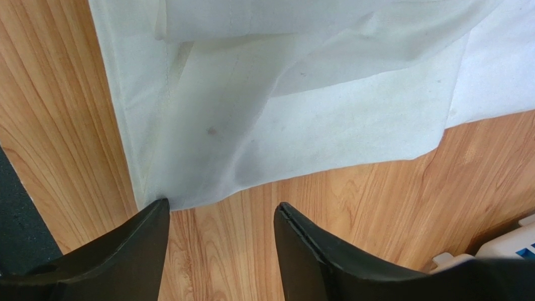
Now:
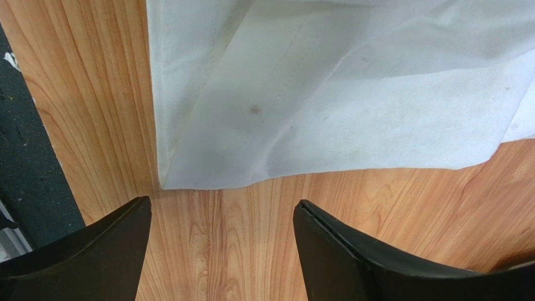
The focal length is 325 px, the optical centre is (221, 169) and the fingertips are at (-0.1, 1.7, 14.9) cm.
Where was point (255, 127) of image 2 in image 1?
[215, 147]
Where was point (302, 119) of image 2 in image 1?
[261, 132]
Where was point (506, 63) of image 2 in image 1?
[433, 59]
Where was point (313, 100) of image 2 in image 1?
[266, 115]
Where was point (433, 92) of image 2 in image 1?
[376, 92]
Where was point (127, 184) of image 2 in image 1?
[100, 210]
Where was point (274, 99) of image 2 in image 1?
[227, 120]
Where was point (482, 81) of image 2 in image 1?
[416, 77]
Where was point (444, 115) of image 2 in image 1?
[390, 111]
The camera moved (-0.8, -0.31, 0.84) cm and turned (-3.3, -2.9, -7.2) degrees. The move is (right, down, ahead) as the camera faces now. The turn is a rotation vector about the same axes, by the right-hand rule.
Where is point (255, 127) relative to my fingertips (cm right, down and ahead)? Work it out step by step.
Match in image 1: (215, 147)
Lens distortion: small
Corrected for the turn = (215, 147) rotated by (3.3, 2.9, 7.2) degrees = (235, 129)
Shift in x = 235 - 255 = -20 px
Pixels from centre = 235 - 221 = 14 px
Depth = (focal length * move right - pixels from centre * move ahead) / shift = (325 * (-0.8) - 14 * 0.84) / (-20) = (-260 - 11.76) / (-20) = -271.76 / (-20) = 13.6 cm
Right of the camera = (x - centre x) * depth / focal length = (255 - 221) * 13.6 / 325 = 1.4 cm
Down from the camera = (y - centre y) * depth / focal length = (127 - 169) * 13.6 / 325 = -1.8 cm
From the fingertips = (right, down, depth) - fingertips = (1.4, -1.8, 13.6) - (-0.1, 1.7, 14.9) = (1.5, -3.5, -1.3) cm
Between the fingers? no
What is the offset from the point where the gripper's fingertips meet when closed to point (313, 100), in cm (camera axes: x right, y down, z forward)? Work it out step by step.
Match in image 1: (266, 115)
Lens distortion: small
Corrected for the turn = (266, 115) rotated by (3.3, 2.9, 7.2) degrees = (291, 102)
Shift in x = 291 - 313 = -22 px
Pixels from centre = 291 - 221 = 70 px
Depth = (focal length * move right - pixels from centre * move ahead) / shift = (325 * (-0.8) - 70 * 0.84) / (-22) = (-260 - 58.8) / (-22) = -318.8 / (-22) = 14.5 cm
Right of the camera = (x - centre x) * depth / focal length = (313 - 221) * 14.5 / 325 = 4.1 cm
Down from the camera = (y - centre y) * depth / focal length = (100 - 169) * 14.5 / 325 = -3.1 cm
From the fingertips = (right, down, depth) - fingertips = (4.1, -3.1, 14.5) - (-0.1, 1.7, 14.9) = (4.2, -4.8, -0.4) cm
Between the fingers? no
